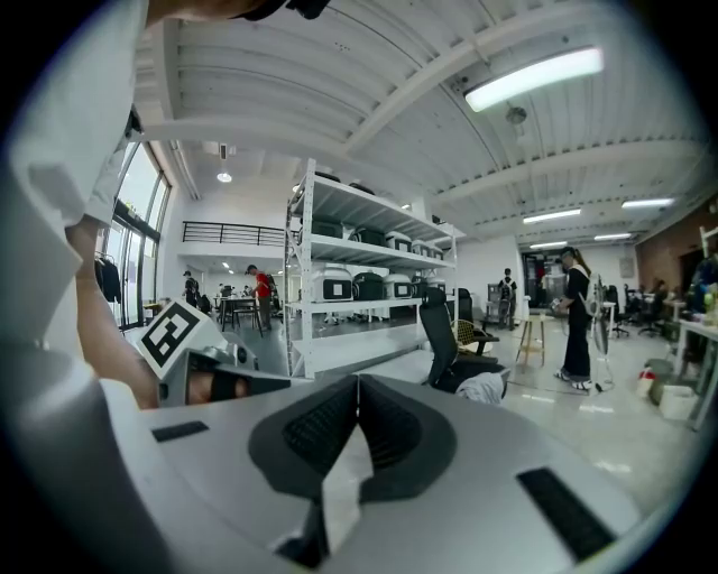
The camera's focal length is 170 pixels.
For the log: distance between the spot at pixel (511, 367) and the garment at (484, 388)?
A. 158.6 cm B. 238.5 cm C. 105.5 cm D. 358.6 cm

B

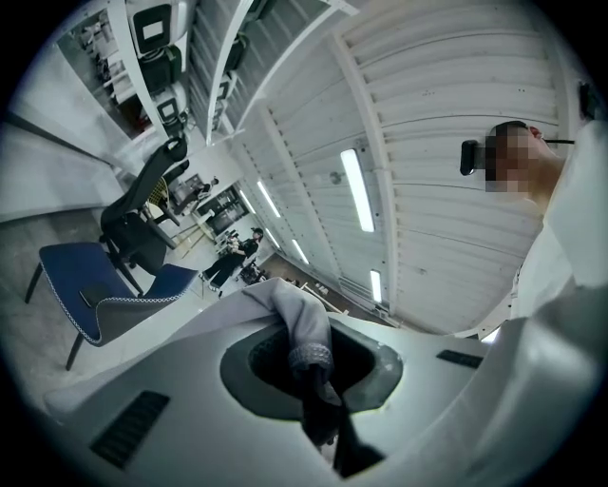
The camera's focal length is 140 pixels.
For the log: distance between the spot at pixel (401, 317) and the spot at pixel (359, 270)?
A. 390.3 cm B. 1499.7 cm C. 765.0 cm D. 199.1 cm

D

